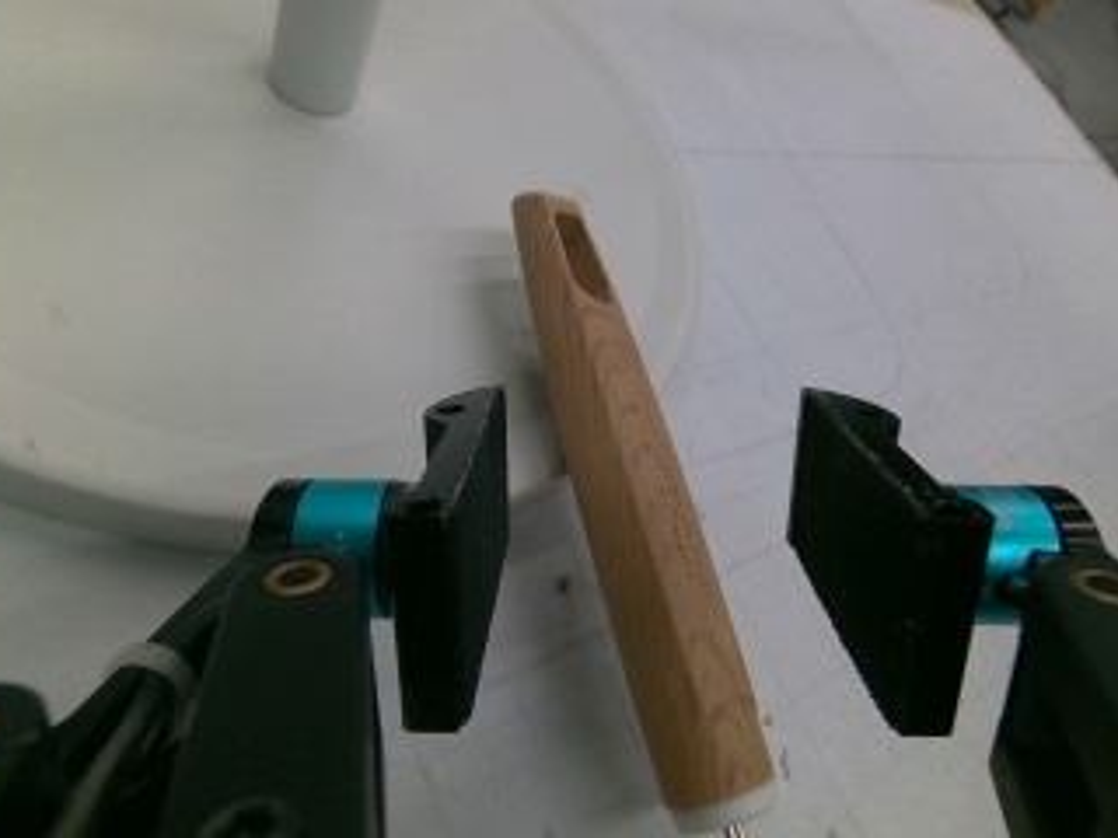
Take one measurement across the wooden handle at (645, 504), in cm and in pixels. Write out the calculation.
Actual size: about 1.9 cm
Endpoints: (586, 521), (687, 493)
Apparent size = sqrt((687 - 586)^2 + (521 - 493)^2) = 105 px
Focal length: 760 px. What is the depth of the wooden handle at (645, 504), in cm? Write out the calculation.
Distance from the camera = focal length * actual size / apparent size = 760 * 1.9 / 105 = 13.8 cm
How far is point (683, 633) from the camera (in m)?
0.12
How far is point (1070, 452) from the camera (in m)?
0.28
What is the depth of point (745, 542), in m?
0.18
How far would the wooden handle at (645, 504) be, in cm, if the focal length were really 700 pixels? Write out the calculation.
Distance from the camera = focal length * actual size / apparent size = 700 * 1.9 / 105 = 12.7 cm
